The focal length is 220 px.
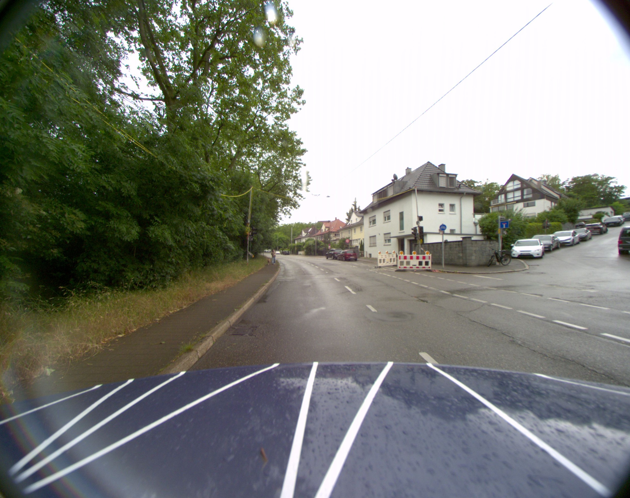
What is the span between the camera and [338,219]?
75.7m

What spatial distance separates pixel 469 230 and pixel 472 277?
17.2 metres

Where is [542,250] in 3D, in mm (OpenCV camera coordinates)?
(17302, -77, 16907)

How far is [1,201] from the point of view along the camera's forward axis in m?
3.14

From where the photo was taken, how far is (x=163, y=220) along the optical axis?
18.9 feet

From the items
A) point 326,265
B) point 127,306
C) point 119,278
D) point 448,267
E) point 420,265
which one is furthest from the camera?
point 326,265

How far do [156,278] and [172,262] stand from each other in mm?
689

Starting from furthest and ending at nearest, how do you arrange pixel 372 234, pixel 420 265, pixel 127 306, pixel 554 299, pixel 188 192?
pixel 372 234
pixel 420 265
pixel 554 299
pixel 188 192
pixel 127 306

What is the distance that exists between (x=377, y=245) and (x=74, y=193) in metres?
30.5

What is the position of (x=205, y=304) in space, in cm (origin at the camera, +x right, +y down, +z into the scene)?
(-326, 155, 650)

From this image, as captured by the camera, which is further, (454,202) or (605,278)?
(454,202)

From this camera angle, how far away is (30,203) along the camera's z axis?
12.4 feet

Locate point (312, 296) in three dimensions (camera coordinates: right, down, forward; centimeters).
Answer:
(-15, 161, 792)

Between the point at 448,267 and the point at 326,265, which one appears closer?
the point at 448,267

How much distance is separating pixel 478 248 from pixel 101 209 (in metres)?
17.8

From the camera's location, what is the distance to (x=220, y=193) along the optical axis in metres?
5.75

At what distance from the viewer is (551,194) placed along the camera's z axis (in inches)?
1974

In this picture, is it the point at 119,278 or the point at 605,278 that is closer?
the point at 119,278

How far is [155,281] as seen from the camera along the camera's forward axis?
707 cm

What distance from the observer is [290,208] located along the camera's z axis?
25770 mm

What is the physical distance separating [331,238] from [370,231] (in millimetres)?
26967

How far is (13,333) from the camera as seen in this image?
3639 millimetres

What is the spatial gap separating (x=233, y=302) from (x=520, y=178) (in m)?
67.7
